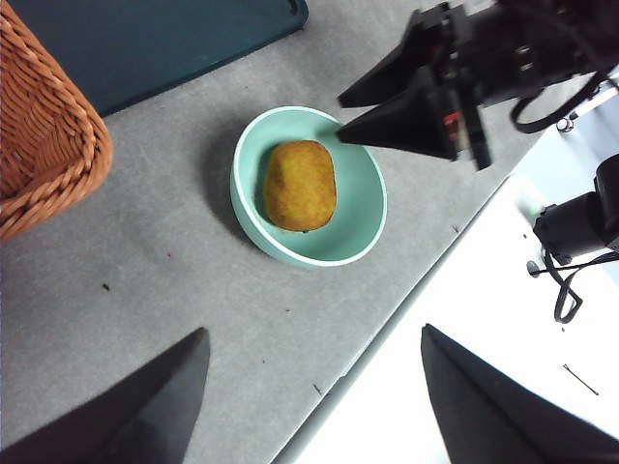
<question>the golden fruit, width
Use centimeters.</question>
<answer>Probably around 5.4 centimetres.</answer>
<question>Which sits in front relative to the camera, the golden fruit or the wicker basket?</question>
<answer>The closer one is the wicker basket.</answer>
